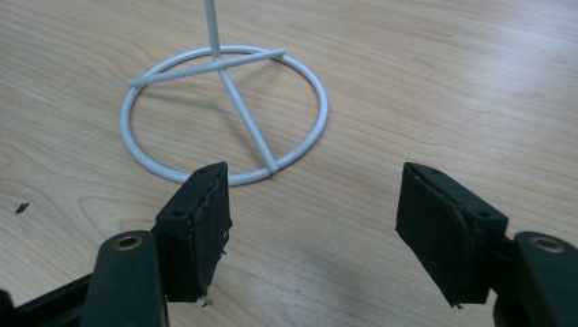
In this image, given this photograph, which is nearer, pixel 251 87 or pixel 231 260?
pixel 231 260

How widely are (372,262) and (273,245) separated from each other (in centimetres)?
4.7

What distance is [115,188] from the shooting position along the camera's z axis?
158 mm

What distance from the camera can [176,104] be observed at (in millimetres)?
201

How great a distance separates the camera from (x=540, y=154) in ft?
0.61

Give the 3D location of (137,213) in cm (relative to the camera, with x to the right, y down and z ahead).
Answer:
(-7.7, 2.5, 15.0)

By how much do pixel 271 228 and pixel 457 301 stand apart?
0.296ft

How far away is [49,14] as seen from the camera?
0.889 feet

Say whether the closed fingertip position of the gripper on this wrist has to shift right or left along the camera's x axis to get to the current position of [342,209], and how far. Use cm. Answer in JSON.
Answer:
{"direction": "right", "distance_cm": 2.0}

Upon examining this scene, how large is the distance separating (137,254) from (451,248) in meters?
0.07

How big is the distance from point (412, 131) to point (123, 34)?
0.815 feet

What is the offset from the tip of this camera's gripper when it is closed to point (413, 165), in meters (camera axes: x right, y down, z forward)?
(0.031, -0.006, -0.018)

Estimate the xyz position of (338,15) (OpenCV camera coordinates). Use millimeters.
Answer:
(49, -145, 290)

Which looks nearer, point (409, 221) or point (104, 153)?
point (409, 221)

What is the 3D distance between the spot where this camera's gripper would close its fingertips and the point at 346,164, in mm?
67

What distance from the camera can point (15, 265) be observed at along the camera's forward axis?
13.2 centimetres

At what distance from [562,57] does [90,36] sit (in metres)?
0.41

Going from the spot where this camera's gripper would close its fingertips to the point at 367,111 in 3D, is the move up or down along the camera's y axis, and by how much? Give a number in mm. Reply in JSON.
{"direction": "up", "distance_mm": 42}

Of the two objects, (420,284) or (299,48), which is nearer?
(420,284)

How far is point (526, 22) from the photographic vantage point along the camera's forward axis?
0.30 meters

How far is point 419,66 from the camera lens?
241mm

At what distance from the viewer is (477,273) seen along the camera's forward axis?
0.07m

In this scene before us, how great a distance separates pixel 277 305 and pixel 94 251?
0.09m

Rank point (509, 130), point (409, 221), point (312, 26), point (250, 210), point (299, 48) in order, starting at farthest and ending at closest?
point (312, 26), point (299, 48), point (509, 130), point (250, 210), point (409, 221)

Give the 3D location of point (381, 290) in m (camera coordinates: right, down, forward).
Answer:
(0.041, 0.057, 0.131)

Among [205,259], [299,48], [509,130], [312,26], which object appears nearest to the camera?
[205,259]

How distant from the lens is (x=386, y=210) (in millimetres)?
156
